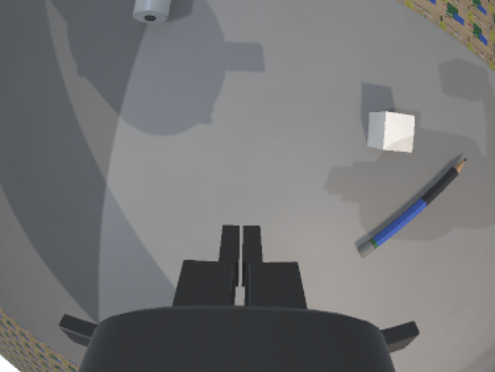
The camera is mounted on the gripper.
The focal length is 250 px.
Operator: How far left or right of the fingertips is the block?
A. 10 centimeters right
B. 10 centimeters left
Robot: A
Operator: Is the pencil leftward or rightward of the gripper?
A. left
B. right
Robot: B
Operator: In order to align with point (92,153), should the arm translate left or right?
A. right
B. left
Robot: B
